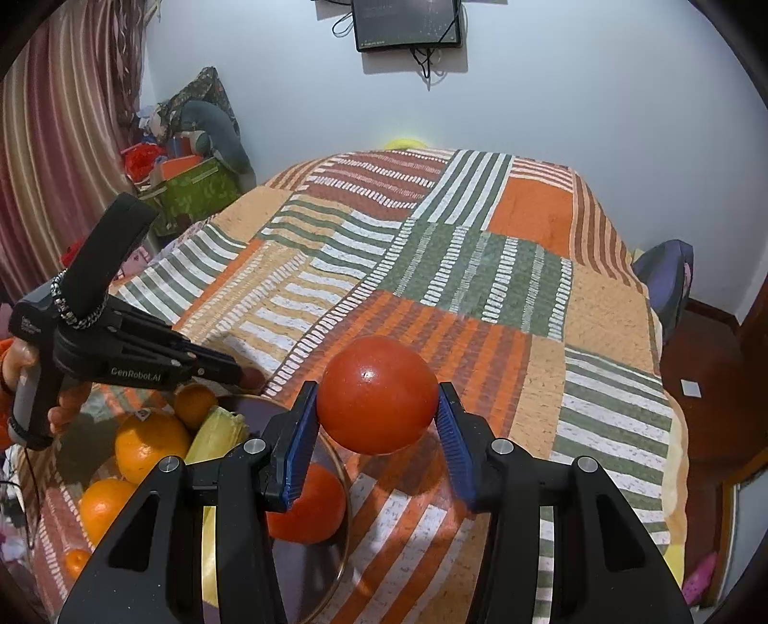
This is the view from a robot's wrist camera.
Prompt: Would the small dark reddish fruit near 250,377 need a longer hook than the red tomato near 377,401 to pull it in to the camera?
Response: yes

Prompt: Turned a quarter turn clockwise, would the red tomato near 377,401 sit above the small dark reddish fruit near 250,377 in the picture?
Response: no

Prompt: To shift a zoomed-in viewing window from the red tomato near 377,401 over to the small dark reddish fruit near 250,377, would the window move right or left?
Response: left

